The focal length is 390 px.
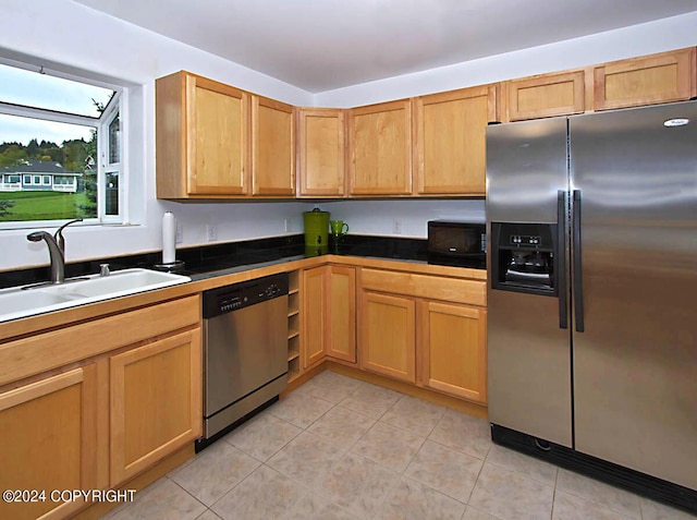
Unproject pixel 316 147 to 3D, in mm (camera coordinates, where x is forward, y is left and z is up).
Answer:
(3102, 257, 896)

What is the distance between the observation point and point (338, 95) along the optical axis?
3586 millimetres

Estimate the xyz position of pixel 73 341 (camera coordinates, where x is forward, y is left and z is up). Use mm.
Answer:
(1521, 1077, -320)

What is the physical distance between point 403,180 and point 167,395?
2.04 m

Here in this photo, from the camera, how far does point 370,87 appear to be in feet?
11.1

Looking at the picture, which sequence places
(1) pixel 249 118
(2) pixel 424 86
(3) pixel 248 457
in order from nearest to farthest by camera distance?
1. (3) pixel 248 457
2. (1) pixel 249 118
3. (2) pixel 424 86

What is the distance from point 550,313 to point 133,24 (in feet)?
9.29

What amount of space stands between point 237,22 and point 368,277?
1.81 meters

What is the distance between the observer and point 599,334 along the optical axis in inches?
73.2

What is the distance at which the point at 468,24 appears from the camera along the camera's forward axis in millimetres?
2312

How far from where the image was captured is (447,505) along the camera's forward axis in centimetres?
178

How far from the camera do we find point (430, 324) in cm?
259

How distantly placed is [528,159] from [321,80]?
6.70 ft

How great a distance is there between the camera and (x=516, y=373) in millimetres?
2094

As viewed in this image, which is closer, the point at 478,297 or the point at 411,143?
the point at 478,297

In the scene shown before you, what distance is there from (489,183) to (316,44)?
1492mm

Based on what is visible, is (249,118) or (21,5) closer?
(21,5)

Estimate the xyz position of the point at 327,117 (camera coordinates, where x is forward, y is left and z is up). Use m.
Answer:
(3.10, 0.17, 1.14)

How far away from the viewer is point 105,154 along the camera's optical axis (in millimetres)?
2416

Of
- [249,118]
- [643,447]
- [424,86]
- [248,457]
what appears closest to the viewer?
[643,447]

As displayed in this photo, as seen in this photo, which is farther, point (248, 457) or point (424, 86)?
point (424, 86)

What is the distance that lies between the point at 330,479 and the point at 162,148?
2102 millimetres

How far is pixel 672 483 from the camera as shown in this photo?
1744mm
